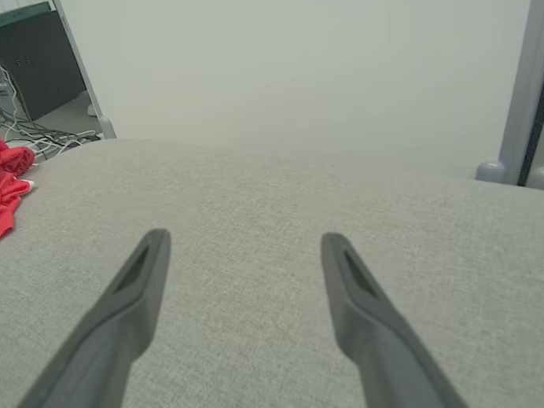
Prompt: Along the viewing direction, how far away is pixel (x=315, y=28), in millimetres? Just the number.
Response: 656

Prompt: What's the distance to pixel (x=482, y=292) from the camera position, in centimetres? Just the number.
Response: 24.3

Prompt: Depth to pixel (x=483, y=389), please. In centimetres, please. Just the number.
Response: 19.1

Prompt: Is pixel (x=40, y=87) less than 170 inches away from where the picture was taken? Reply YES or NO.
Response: YES.

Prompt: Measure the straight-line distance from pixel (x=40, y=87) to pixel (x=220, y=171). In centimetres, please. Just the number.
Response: 206.8

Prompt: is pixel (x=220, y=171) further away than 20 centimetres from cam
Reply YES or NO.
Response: YES.

